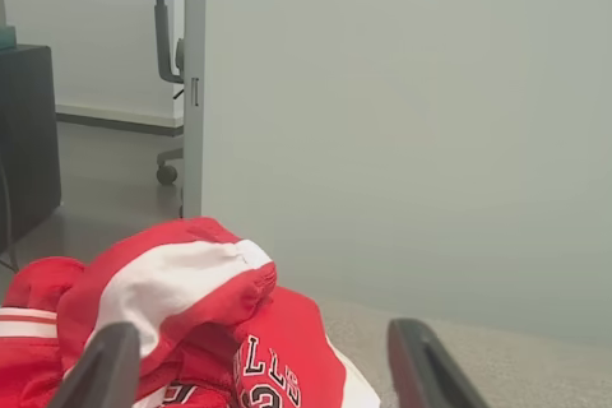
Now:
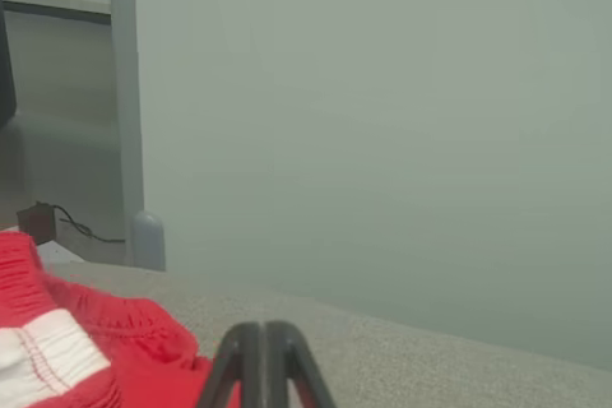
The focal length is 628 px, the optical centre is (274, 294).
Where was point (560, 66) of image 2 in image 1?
[516, 151]
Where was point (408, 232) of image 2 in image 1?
[414, 274]
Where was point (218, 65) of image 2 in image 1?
[271, 154]
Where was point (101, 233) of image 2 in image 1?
hidden
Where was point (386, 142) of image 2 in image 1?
[396, 206]
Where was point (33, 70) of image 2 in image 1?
[71, 168]
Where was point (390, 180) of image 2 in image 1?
[399, 235]
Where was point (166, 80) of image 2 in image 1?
[231, 165]
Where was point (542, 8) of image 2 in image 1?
[501, 112]
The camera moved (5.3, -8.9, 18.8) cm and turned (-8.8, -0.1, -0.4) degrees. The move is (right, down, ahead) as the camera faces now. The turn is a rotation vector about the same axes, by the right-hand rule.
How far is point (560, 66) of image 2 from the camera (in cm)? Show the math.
In image 1: (516, 151)
Lens distortion: small
With the camera's turn undone = (516, 151) rotated by (8.8, 0.1, 0.4) degrees = (530, 47)
Parallax in x = 530 - 560 = -30 px
Pixels from centre = 530 - 274 = 256 px
Depth = (focal length * move right - pixels from centre * move ahead) / parallax = (628 * 5.3 - 256 * 18.8) / (-30) = (3328.4 - 4812.8) / (-30) = -1484.4 / (-30) = 49.5 cm
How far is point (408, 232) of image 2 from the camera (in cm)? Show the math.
In image 1: (414, 274)
Lens distortion: small
With the camera's turn undone = (414, 274) rotated by (8.8, 0.1, 0.4) degrees = (418, 177)
Parallax in y = 177 - 232 = -55 px
Pixels from centre = 177 - 294 = -117 px
Depth = (focal length * move down - pixels from centre * move ahead) / parallax = (628 * (-8.9) - (-117) * 18.8) / (-55) = (-5589.2 - (-2199.6)) / (-55) = -3389.6 / (-55) = 61.6 cm
